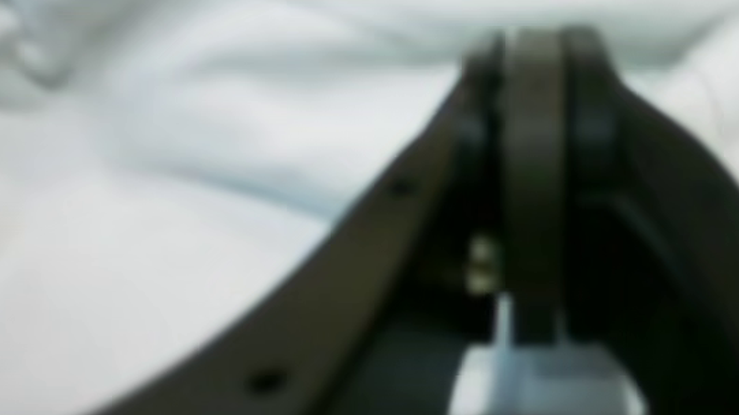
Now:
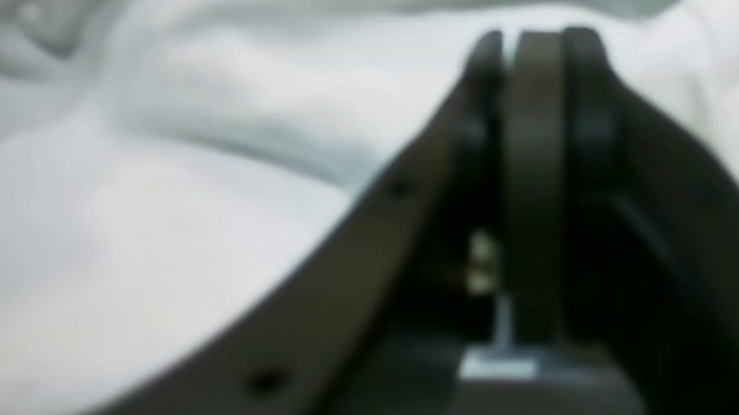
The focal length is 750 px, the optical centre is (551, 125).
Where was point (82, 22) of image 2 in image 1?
[76, 58]
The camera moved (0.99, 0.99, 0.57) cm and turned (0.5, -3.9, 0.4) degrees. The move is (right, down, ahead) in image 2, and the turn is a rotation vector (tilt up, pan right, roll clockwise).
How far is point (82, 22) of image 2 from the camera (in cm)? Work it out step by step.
Match in image 1: (76, 58)
Lens distortion: small
Corrected for the turn = (76, 58) rotated by (-0.5, 3.9, -0.4) degrees = (145, 70)
Shift in x = 145 - 82 = 63 px
Pixels from centre = 145 - 551 = -406 px
Depth = (focal length * move right - pixels from centre * move ahead) / shift = (750 * 0.99 - (-406) * 0.57) / 63 = (742.5 - (-231.42)) / 63 = 973.92 / 63 = 15.5 cm
